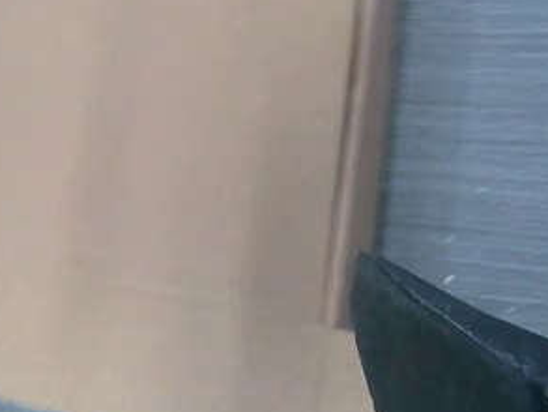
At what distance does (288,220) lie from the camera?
0.298 m

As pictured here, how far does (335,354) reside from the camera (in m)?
0.286

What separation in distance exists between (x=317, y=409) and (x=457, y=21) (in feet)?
0.608

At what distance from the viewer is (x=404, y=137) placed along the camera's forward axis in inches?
13.82

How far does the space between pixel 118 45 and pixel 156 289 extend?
4.44 inches

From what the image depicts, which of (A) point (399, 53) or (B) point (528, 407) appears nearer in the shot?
(B) point (528, 407)

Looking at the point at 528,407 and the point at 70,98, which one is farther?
the point at 70,98

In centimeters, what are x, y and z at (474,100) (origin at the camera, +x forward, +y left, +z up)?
(34.4, -8.7, 4.7)

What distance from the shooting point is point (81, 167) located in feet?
1.076

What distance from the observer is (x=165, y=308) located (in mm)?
308

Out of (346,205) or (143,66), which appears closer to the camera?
(346,205)

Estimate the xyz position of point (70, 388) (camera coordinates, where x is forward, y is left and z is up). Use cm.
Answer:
(31.6, 8.9, -8.0)

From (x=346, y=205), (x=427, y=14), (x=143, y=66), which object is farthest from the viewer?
(x=427, y=14)

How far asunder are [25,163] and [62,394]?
0.108 m

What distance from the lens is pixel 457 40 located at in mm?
350

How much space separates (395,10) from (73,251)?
0.188 metres

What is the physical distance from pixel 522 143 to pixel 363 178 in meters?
0.075

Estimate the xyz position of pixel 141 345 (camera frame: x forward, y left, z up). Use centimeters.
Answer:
(30.9, 5.6, -5.9)

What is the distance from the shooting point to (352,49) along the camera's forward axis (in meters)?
0.299

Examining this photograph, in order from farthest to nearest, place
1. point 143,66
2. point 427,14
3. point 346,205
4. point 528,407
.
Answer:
point 427,14 > point 143,66 > point 346,205 > point 528,407

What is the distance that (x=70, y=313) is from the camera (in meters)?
0.320

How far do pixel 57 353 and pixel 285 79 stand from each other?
6.12 inches

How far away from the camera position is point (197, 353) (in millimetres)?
301
